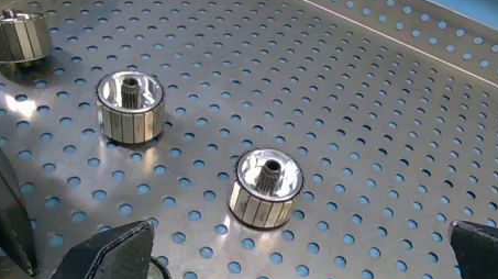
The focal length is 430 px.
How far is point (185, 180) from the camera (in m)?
0.23
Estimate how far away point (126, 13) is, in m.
0.31
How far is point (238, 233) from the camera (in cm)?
21.6
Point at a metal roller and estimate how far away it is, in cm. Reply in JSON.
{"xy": [269, 180], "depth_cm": 20.8}
